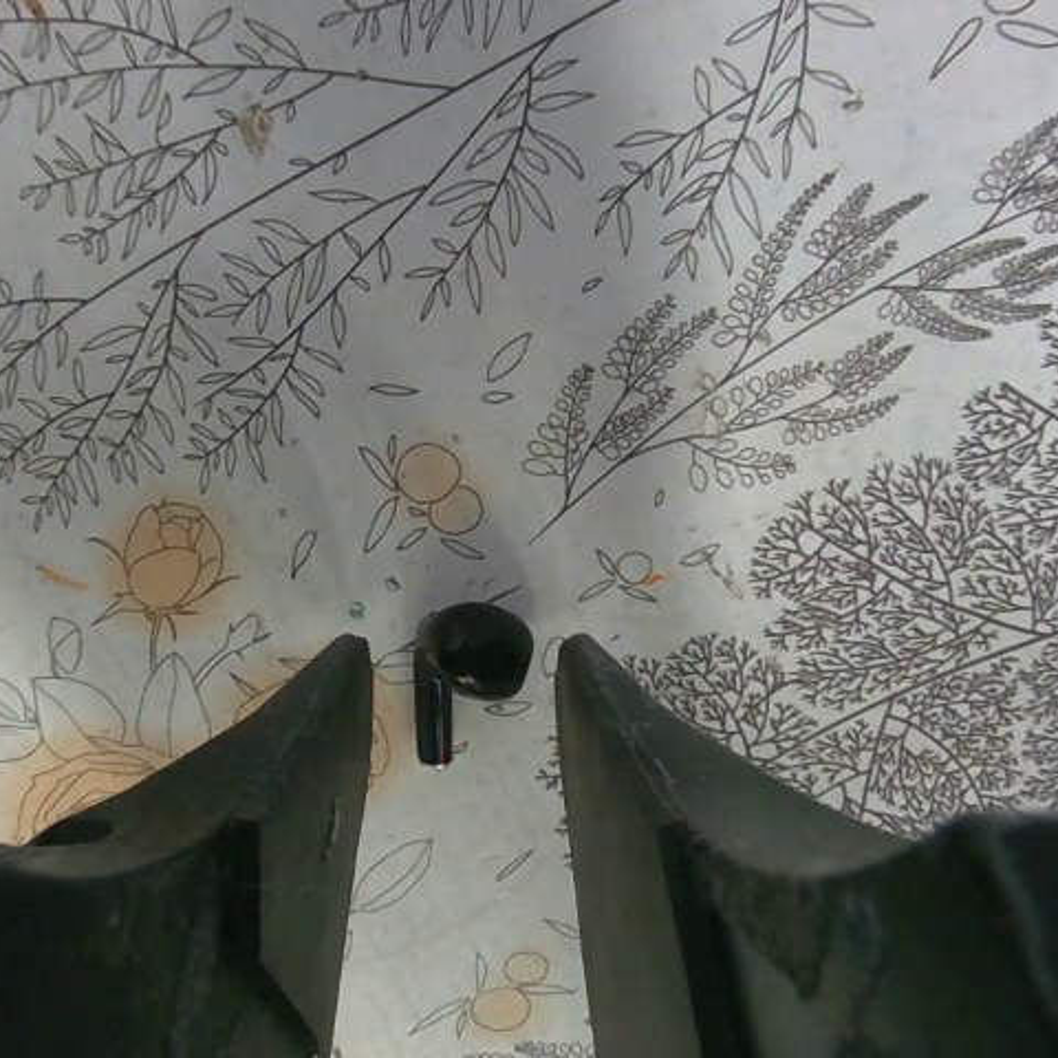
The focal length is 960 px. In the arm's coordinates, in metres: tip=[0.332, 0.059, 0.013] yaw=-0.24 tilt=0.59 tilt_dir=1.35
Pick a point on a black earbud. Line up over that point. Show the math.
Black earbud: pixel (474, 644)
Going straight down, the gripper lands at: (463, 646)
Gap right in the picture ≈ 0.002 m
Gap up in the picture ≈ 0.000 m
Picture right, in the arm's axes = (cos(yaw), sin(yaw)) = (cos(-0.24), sin(-0.24)) = (0.971, -0.238)
Picture up, in the arm's axes = (-sin(yaw), cos(yaw)) = (0.238, 0.971)
Move = gap right × picture right + gap up × picture up = 0.002 × (0.971, -0.238) + 0.000 × (0.238, 0.971) = (0.002, 0.000) m
New position = tip + move = (0.332, 0.059) + (0.002, 0.000) = (0.334, 0.059) m
Distance to move = √(0.002² + 0.000²) = 0.002 m
Lined up already (within 0.02 m)? 0.002 < 0.02, so yes
